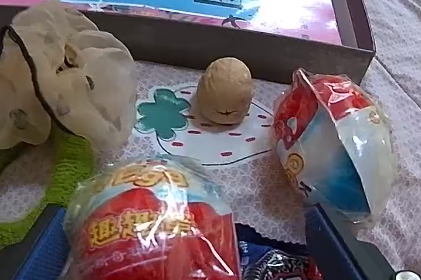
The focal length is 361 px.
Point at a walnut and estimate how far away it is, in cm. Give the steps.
Pixel: (225, 90)
Endpoints: (212, 127), (237, 59)
Apparent span = √((237 - 212)² + (127 - 59)²) = 72 px
True span ≈ 3.6 cm
Distance = focal length · true span / apparent span = 361 · 3.6 / 72 = 18.1 cm
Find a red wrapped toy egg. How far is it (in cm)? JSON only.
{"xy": [154, 259], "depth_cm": 8.3}
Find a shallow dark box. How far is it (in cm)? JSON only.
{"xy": [171, 39], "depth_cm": 20.7}
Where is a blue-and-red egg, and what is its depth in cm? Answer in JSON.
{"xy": [335, 141], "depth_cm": 12.6}
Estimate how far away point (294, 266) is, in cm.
11.2
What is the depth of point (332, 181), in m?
0.128
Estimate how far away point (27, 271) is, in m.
0.078
